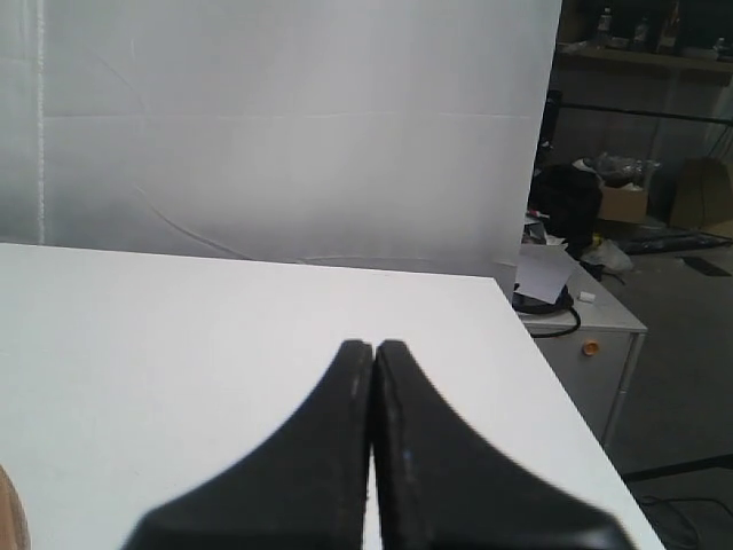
Check whether the spot at column 648, row 194 lies at a greater depth than the spot at column 146, row 458. Reply YES or NO. Answer: YES
What's the distance from my viewpoint to the spot at column 659, row 470? Reply in plain English. Answer: The spot at column 659, row 470 is at a depth of 152.1 cm.
I'm checking: the spot at column 393, row 287 further than 50 cm from the camera? Reply YES or NO. Answer: YES
Tell me the distance from the camera to the spot at column 675, row 124. Reply in plain English. Answer: Measured from the camera, the spot at column 675, row 124 is 340.5 cm away.
From this vantage point, how far off is the spot at column 133, row 158? Reply in plain English. Answer: The depth of the spot at column 133, row 158 is 76.6 cm.
What is the distance between the camera and the spot at column 147, row 218? Reply in plain English. Answer: The spot at column 147, row 218 sits 79.5 cm from the camera.
